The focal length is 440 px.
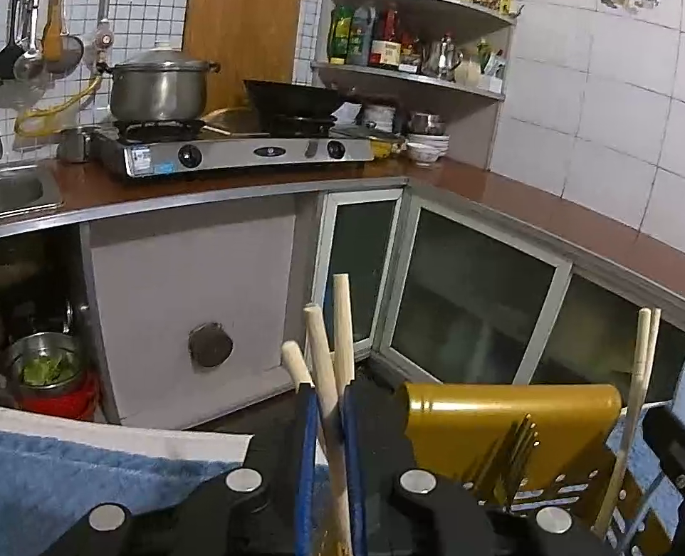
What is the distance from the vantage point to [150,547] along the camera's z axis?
62mm

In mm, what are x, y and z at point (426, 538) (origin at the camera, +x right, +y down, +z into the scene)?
(15, 46, 68)

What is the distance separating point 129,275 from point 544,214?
1.089 m

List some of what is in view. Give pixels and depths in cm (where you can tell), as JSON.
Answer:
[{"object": "chopstick", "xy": [334, 438]}, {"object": "gold caddy", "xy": [508, 441], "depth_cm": 15.7}]

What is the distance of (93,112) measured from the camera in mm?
1091

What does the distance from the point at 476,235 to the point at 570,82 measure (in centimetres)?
77.8

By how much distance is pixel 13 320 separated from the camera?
981 mm

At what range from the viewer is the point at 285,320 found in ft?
4.257

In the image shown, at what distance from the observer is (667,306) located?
2.538 feet

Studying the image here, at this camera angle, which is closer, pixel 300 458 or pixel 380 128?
pixel 300 458

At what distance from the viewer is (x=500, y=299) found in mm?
1144

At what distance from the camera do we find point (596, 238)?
1.030 m

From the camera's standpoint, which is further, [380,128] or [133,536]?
[380,128]

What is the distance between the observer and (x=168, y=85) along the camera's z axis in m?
0.876

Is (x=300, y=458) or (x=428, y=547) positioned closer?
(x=428, y=547)

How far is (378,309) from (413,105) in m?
0.907

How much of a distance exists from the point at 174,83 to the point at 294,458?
3.289 ft

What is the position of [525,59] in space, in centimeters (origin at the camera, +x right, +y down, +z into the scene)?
(70.4, -84.0, 143.7)
